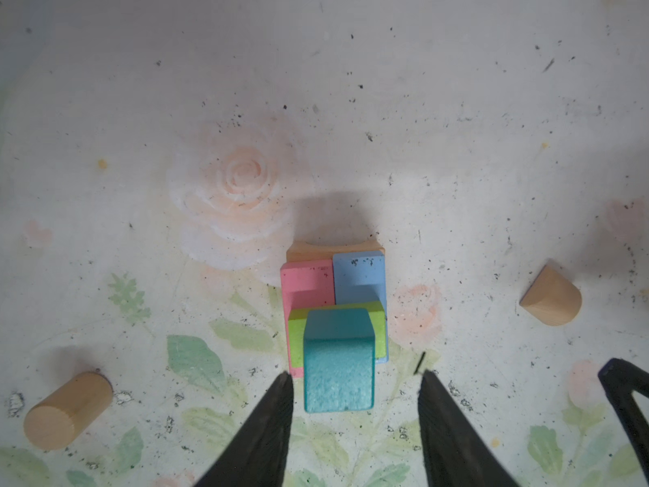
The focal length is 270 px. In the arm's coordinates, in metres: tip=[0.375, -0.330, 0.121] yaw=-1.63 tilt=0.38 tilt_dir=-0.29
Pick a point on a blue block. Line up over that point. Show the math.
Blue block: at (359, 274)
Where the gripper would land: (351, 364)
Error right in the image: about 0.008 m
Error up in the image: about 0.024 m
Image right, in the arm's axes = (cos(yaw), sin(yaw)) = (cos(-1.63), sin(-1.63)) = (-0.059, -0.998)
Image up, in the arm's axes = (-sin(yaw), cos(yaw)) = (0.998, -0.059)
Move = error right * image right + error up * image up = 0.008 * (-0.059, -0.998) + 0.024 * (0.998, -0.059) = (0.023, -0.009) m
New position = tip + move = (0.375, -0.330) + (0.023, -0.009) = (0.398, -0.339) m
Length of the move = sqrt(0.023^2 + (-0.009)^2) = 0.025 m
Lined up to begin with (within 0.02 m)? 0.025 >= 0.02, so no
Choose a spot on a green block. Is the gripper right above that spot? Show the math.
Green block: at (295, 337)
Where the gripper would land: (351, 364)
Error right in the image: about -0.026 m
Error up in the image: about -0.003 m
Image right, in the arm's axes = (cos(yaw), sin(yaw)) = (cos(-1.63), sin(-1.63)) = (-0.059, -0.998)
Image up, in the arm's axes = (-sin(yaw), cos(yaw)) = (0.998, -0.059)
Move = error right * image right + error up * image up = -0.026 * (-0.059, -0.998) + (-0.003) * (0.998, -0.059) = (-0.001, 0.026) m
New position = tip + move = (0.375, -0.330) + (-0.001, 0.026) = (0.374, -0.304) m
Length of the move = sqrt((-0.001)^2 + 0.026^2) = 0.026 m
Lined up (within 0.02 m)? 0.026 >= 0.02, so no
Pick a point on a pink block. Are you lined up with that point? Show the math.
Pink block: at (306, 282)
Where the gripper would land: (351, 364)
Error right in the image: about -0.021 m
Error up in the image: about 0.021 m
Image right, in the arm's axes = (cos(yaw), sin(yaw)) = (cos(-1.63), sin(-1.63)) = (-0.059, -0.998)
Image up, in the arm's axes = (-sin(yaw), cos(yaw)) = (0.998, -0.059)
Move = error right * image right + error up * image up = -0.021 * (-0.059, -0.998) + 0.021 * (0.998, -0.059) = (0.022, 0.020) m
New position = tip + move = (0.375, -0.330) + (0.022, 0.020) = (0.397, -0.310) m
Length of the move = sqrt(0.022^2 + 0.020^2) = 0.030 m
Lined up (within 0.02 m)? 0.030 >= 0.02, so no
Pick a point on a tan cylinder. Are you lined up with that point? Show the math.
Tan cylinder: at (68, 411)
Where the gripper would land: (351, 364)
Error right in the image: about -0.166 m
Error up in the image: about -0.056 m
Image right, in the arm's axes = (cos(yaw), sin(yaw)) = (cos(-1.63), sin(-1.63)) = (-0.059, -0.998)
Image up, in the arm's axes = (-sin(yaw), cos(yaw)) = (0.998, -0.059)
Move = error right * image right + error up * image up = -0.166 * (-0.059, -0.998) + (-0.056) * (0.998, -0.059) = (-0.046, 0.169) m
New position = tip + move = (0.375, -0.330) + (-0.046, 0.169) = (0.329, -0.161) m
Length of the move = sqrt((-0.046)^2 + 0.169^2) = 0.175 m
Lined up (within 0.02 m)? 0.175 >= 0.02, so no
